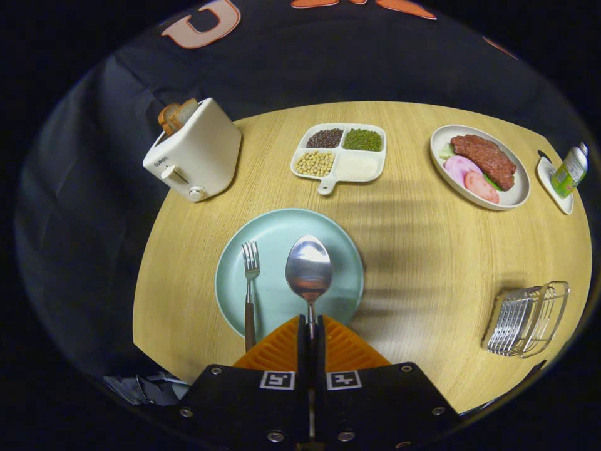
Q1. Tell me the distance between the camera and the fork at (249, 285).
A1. Approximately 271 mm

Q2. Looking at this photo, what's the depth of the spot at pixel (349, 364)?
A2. Approximately 73 mm

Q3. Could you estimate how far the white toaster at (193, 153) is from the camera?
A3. Approximately 303 mm

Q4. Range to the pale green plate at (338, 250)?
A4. Approximately 258 mm

